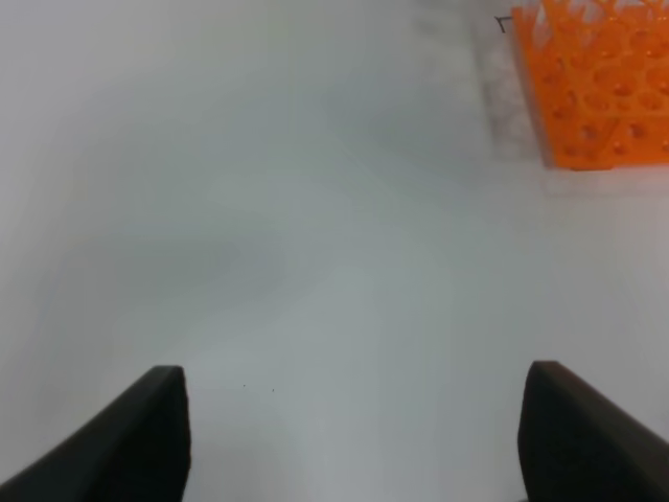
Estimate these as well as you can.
Is the rack at (x=601, y=84) left or right of the robot hand? Return JSON. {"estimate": "right"}
What's the forward offset of the rack at (x=601, y=84) from the fingertips along the tool axis? Answer in mm. Return JSON. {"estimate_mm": 341}
